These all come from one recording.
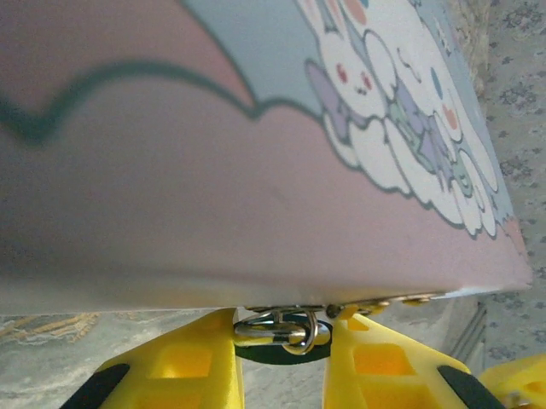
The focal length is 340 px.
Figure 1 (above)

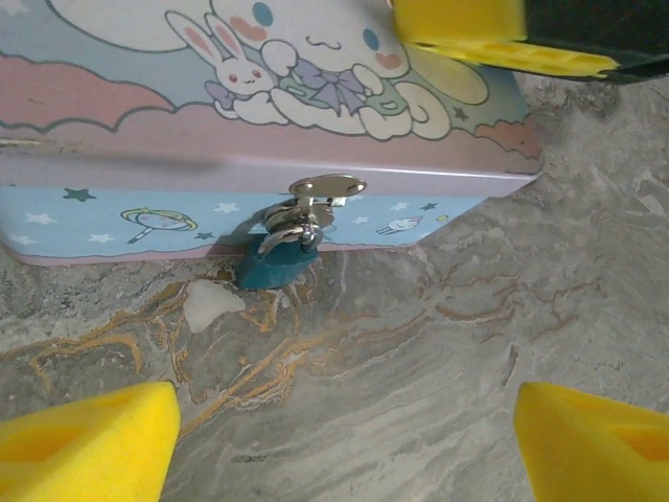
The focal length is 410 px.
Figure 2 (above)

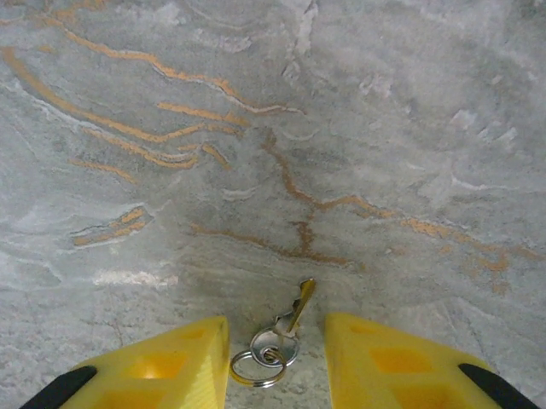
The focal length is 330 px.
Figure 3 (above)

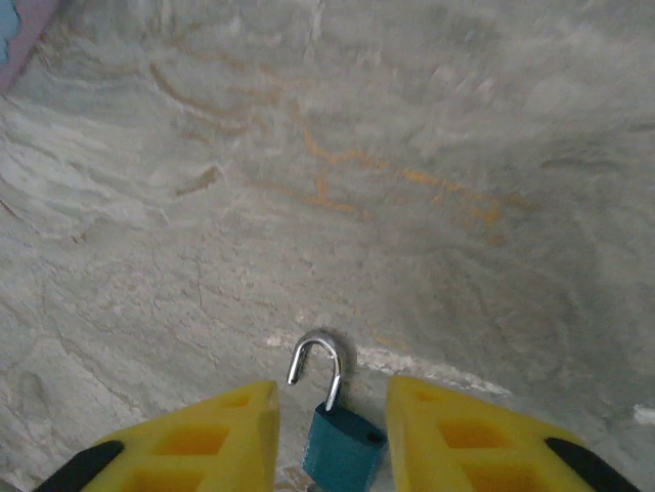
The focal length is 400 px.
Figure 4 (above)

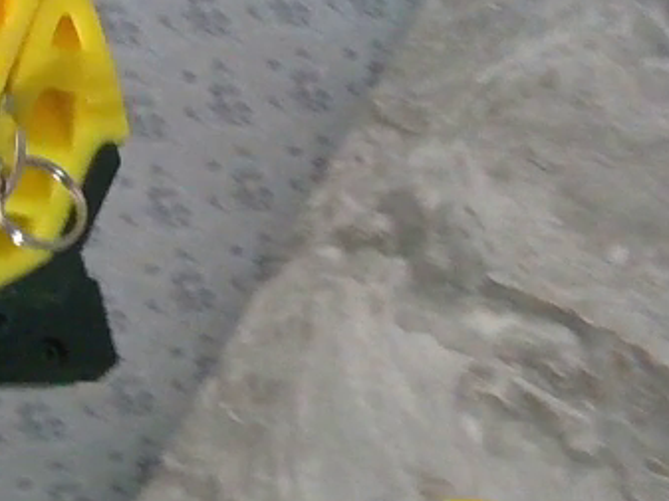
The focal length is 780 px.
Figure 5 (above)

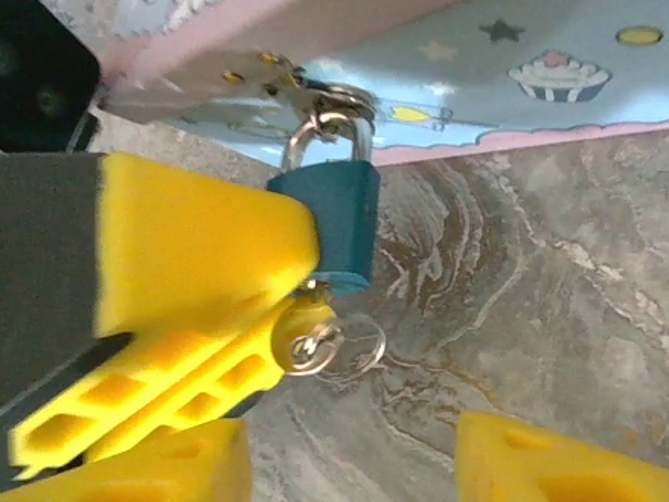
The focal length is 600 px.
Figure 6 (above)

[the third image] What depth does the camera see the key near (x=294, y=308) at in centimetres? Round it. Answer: 9 centimetres.
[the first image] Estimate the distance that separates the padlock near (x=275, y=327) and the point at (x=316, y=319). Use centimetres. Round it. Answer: 1 centimetre.
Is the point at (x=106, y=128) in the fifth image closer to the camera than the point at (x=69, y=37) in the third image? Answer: Nope.
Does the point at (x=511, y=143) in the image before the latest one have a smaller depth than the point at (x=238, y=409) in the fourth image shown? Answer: Nope.
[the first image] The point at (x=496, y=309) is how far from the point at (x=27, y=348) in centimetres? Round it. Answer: 71 centimetres.
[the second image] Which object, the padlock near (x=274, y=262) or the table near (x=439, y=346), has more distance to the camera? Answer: The table.
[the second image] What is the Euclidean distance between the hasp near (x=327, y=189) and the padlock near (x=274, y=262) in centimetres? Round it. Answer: 4 centimetres.
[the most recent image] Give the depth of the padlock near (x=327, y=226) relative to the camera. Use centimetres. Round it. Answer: 11 centimetres.
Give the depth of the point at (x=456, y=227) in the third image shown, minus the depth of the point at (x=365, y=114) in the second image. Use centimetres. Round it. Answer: -3 centimetres.
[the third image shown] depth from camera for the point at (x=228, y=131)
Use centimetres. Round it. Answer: 8 centimetres.
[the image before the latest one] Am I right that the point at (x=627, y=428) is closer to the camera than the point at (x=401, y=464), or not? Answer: Yep.
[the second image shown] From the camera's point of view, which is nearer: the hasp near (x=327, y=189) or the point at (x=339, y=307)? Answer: The hasp near (x=327, y=189).
